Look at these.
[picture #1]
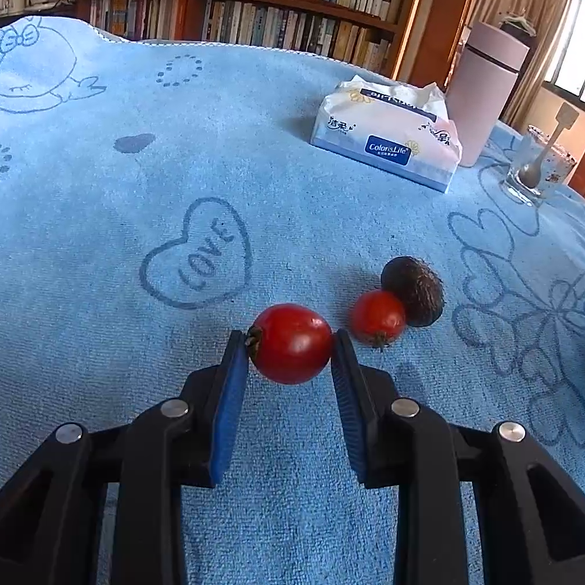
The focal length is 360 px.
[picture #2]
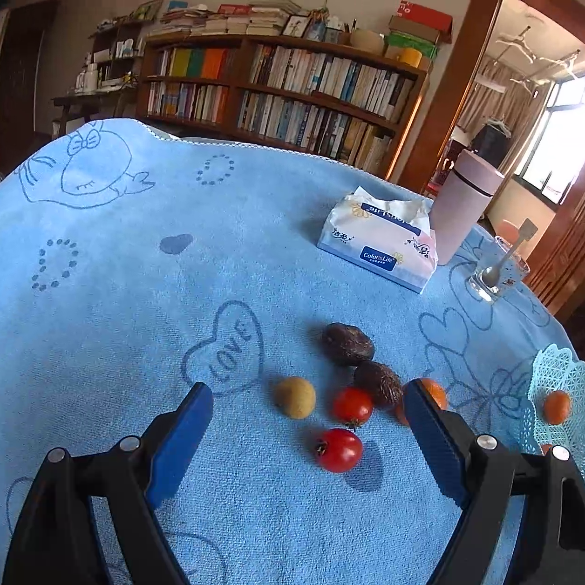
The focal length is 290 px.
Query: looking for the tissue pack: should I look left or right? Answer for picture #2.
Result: right
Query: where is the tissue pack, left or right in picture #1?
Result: right
